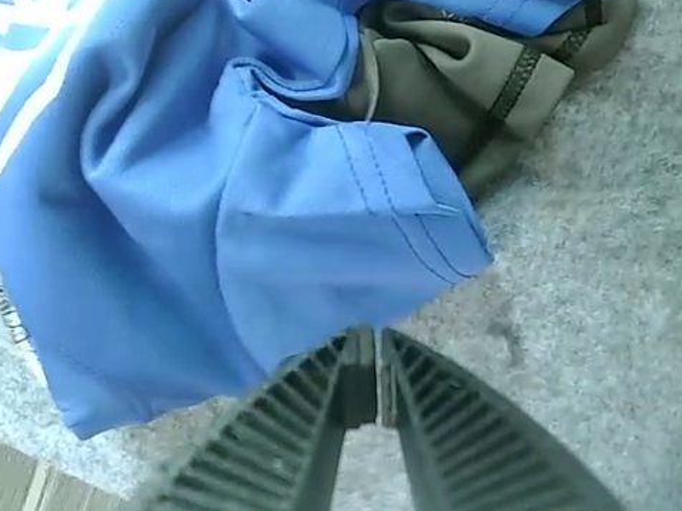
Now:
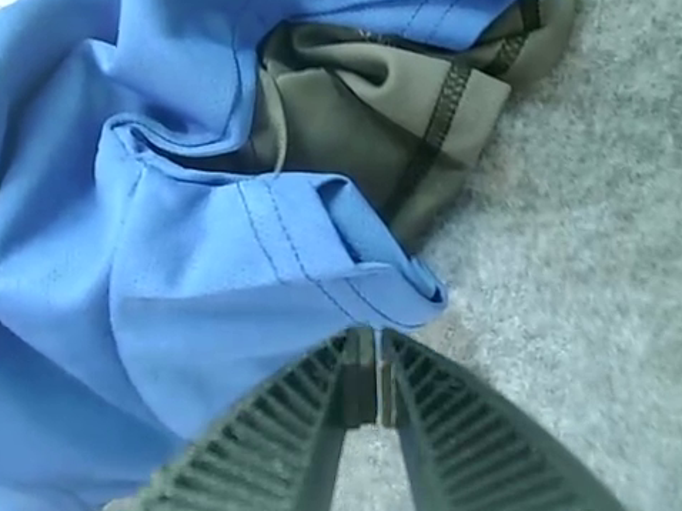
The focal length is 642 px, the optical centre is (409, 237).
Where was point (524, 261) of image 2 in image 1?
[563, 234]
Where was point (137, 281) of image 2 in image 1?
[245, 199]
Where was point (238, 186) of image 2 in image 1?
[337, 127]
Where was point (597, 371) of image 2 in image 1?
[618, 340]
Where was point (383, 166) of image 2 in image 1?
[452, 131]
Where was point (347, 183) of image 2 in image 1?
[427, 137]
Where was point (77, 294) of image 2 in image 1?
[194, 203]
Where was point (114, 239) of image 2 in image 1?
[230, 160]
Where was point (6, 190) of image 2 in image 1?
[140, 108]
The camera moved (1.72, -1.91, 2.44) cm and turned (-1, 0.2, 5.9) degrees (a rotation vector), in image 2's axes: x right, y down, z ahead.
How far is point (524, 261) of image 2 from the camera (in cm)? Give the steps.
Same point in image 1: (563, 234)
Lens distortion: small
With the camera's turn undone = (563, 234) rotated by (1, -0.2, -5.9) degrees = (559, 207)
Disparity in y = 207 - 261 = -54 px
Pixels from centre = 207 - 237 = -30 px
Depth = (focal length · move down - pixels from centre · move ahead) / disparity = (642 · (-1.91) - (-30) · 2.44) / (-54) = (-1226.22 - (-73.2)) / (-54) = -1153.02 / (-54) = 21.4 cm
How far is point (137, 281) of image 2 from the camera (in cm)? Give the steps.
Same point in image 1: (245, 199)
Lens distortion: small
With the camera's turn undone = (245, 199) rotated by (1, -0.2, -5.9) degrees = (239, 205)
Disparity in x = 239 - 137 = 102 px
Pixels from centre = 239 - 409 = -170 px
Depth = (focal length · move right - pixels from centre · move ahead) / disparity = (642 · 1.72 - (-170) · 2.44) / 102 = (1104.24 - (-414.8)) / 102 = 1519.04 / 102 = 14.9 cm
